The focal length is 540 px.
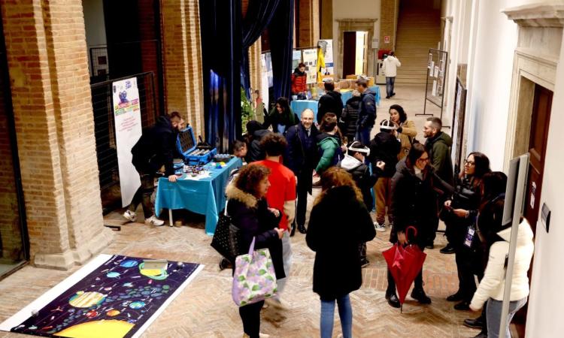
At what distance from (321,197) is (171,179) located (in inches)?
146

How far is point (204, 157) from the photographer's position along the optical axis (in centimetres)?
841

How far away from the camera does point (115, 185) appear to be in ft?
31.5

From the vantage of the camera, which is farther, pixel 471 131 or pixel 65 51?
pixel 471 131

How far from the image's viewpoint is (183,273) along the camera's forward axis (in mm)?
6547

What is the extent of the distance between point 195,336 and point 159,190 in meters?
2.97

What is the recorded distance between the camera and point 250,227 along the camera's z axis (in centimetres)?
443

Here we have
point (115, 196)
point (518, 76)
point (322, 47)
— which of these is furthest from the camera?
point (322, 47)

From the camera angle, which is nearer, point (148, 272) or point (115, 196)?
point (148, 272)

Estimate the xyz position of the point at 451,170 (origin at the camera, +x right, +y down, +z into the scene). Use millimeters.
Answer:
(2137, 14, 6789)

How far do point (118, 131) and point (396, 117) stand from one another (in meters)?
4.19

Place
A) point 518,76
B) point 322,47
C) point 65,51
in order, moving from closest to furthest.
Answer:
point 518,76, point 65,51, point 322,47

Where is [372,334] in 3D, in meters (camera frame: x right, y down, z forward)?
(0.89, 1.62, 5.26)

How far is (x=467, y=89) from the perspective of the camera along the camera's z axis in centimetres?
884

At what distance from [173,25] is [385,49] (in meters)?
15.7

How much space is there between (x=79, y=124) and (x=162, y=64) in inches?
133

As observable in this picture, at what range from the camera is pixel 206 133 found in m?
10.0

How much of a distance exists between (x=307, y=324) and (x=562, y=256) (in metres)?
3.02

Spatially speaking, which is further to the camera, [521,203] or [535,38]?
[535,38]

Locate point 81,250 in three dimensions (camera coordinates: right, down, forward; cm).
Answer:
(-252, 103, 678)

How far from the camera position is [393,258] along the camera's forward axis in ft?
17.6

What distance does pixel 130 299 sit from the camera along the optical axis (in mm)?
5941

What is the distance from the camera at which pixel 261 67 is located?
14273 millimetres
